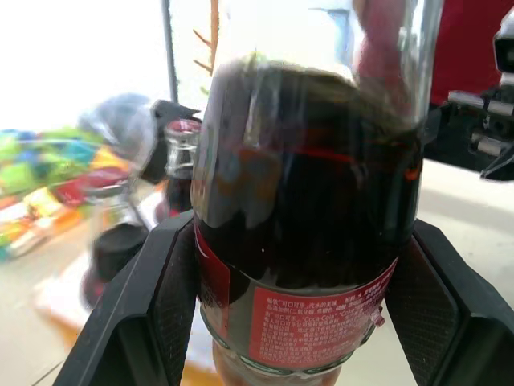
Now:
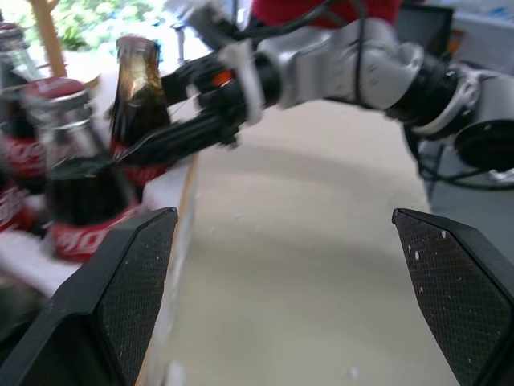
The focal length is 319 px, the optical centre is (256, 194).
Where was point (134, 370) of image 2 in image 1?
on the gripper
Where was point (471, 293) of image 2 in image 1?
on the gripper
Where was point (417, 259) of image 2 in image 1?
on the gripper
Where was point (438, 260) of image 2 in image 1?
on the gripper
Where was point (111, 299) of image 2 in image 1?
on the gripper
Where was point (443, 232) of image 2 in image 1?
on the gripper
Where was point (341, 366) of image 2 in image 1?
out of view
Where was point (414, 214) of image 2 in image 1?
on the gripper
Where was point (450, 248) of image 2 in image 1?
on the gripper
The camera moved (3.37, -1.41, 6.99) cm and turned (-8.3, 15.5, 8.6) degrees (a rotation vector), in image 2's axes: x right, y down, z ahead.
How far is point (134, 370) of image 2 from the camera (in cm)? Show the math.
Match in image 1: it moves with the camera, so can't triangulate
Estimated depth ≈ 6.8 cm
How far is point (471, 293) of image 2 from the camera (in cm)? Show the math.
Match in image 1: it moves with the camera, so can't triangulate
Estimated depth ≈ 6.6 cm
